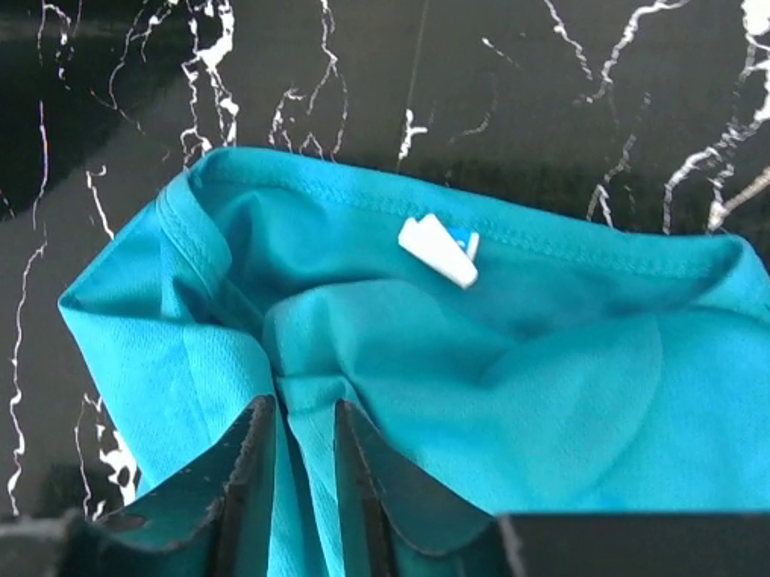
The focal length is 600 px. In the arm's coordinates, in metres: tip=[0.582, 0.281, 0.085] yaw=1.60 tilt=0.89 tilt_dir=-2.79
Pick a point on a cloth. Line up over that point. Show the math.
Cloth: at (607, 371)
Spot straight below the gripper: (335, 398)
Gap right in the picture ≈ 0.073 m
Gap up in the picture ≈ 0.009 m
Picture right, in the arm's axes = (cos(yaw), sin(yaw)) = (cos(1.60), sin(1.60)) = (-0.029, 1.000)
Picture up, in the arm's axes = (-sin(yaw), cos(yaw)) = (-1.000, -0.029)
Move = gap right · picture right + gap up · picture up = 0.073 · (-0.029, 1.000) + 0.009 · (-1.000, -0.029) = (-0.011, 0.073) m
New position = tip + move = (0.582, 0.281) + (-0.011, 0.073) = (0.571, 0.354) m
Length of the move = √((-0.011)² + 0.073²) = 0.074 m
Lined up before the move (within 0.02 m)? 0.074 ≥ 0.02, so no
